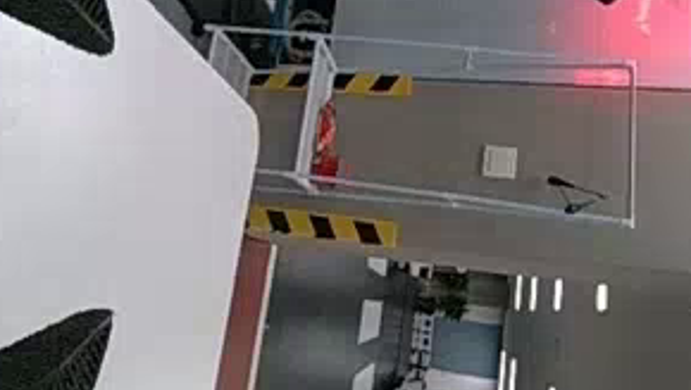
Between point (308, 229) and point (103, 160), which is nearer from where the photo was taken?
point (103, 160)

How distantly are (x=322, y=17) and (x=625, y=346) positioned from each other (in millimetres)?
4540

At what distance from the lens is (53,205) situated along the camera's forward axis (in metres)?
0.282

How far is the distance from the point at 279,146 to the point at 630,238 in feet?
4.530

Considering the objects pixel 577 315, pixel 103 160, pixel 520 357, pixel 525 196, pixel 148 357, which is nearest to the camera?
pixel 103 160

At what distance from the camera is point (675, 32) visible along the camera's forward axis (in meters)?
2.063

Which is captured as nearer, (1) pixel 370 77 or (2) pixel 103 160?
(2) pixel 103 160

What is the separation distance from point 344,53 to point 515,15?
0.744 m

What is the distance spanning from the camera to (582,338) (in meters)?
6.696

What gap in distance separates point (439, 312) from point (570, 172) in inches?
503.33

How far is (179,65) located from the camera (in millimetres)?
391

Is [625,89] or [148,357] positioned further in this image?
[625,89]

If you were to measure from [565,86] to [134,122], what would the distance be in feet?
6.636

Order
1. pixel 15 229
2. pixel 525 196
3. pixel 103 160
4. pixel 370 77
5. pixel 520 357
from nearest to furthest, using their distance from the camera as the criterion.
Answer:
pixel 15 229 → pixel 103 160 → pixel 525 196 → pixel 370 77 → pixel 520 357

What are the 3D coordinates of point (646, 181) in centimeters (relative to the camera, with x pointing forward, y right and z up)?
(191.1, 108.4, 4.9)

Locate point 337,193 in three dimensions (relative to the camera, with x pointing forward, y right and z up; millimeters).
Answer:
(2030, -36, 6)

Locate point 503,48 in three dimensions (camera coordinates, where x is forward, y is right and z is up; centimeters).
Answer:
(218.9, 66.3, 61.8)

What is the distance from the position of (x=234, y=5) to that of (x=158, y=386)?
2.010 meters

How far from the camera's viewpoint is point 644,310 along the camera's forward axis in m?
4.749

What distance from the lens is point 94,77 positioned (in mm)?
301

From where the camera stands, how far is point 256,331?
9.620 feet

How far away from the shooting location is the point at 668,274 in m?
1.927

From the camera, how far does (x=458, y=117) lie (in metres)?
2.105
